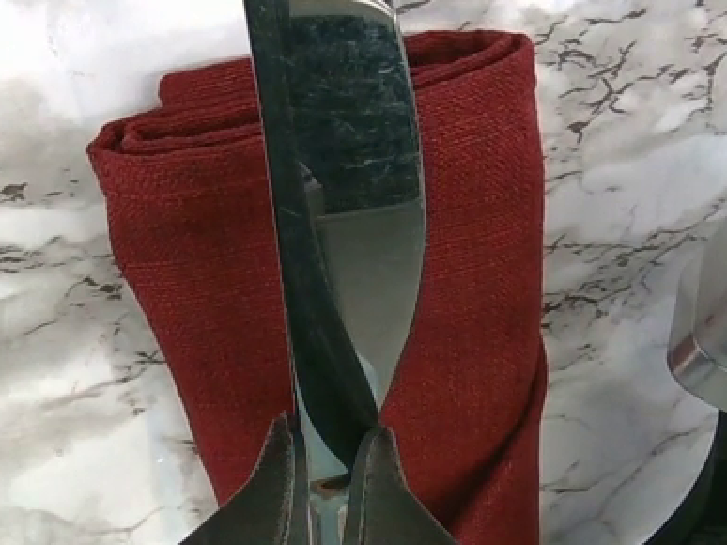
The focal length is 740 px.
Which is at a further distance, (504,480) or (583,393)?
(583,393)

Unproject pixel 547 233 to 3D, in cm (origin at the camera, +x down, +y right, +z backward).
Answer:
(-1.0, 5.0, -20.1)

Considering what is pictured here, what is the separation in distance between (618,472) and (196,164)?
18.6 centimetres

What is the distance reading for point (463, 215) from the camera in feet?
0.47

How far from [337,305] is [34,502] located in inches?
4.62

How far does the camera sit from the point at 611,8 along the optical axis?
184 millimetres

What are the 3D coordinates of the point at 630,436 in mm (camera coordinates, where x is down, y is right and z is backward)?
(55, 90, -241)

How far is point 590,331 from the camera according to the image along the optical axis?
21.9 cm

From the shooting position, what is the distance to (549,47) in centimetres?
18.3

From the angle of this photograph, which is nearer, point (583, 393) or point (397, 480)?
point (397, 480)

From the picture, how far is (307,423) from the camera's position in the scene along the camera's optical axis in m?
0.12

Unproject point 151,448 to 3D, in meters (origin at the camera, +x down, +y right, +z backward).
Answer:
(0.045, -0.055, -0.186)

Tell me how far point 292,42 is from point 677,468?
22.2 cm

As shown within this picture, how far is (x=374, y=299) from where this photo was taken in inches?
4.45

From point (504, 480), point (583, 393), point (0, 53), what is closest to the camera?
point (0, 53)

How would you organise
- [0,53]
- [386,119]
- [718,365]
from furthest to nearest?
[0,53], [718,365], [386,119]

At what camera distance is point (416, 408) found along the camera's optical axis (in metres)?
0.15

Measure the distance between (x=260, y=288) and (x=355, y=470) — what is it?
0.144 ft

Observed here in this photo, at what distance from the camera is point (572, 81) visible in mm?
188

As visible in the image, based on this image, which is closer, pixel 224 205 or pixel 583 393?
pixel 224 205

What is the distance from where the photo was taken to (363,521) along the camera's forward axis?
0.09 meters

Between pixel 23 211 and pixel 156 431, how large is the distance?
63mm

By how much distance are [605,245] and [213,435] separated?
4.79 inches
